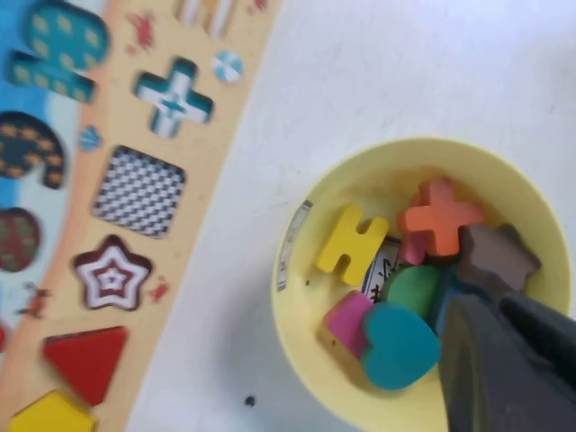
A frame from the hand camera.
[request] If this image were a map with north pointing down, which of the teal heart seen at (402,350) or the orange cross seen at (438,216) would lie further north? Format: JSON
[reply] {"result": "the teal heart"}
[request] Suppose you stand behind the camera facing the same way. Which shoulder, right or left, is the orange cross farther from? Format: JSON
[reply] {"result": "left"}
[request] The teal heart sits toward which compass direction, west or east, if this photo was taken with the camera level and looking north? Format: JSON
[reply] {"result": "east"}
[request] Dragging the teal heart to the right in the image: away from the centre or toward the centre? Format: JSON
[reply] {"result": "away from the centre"}
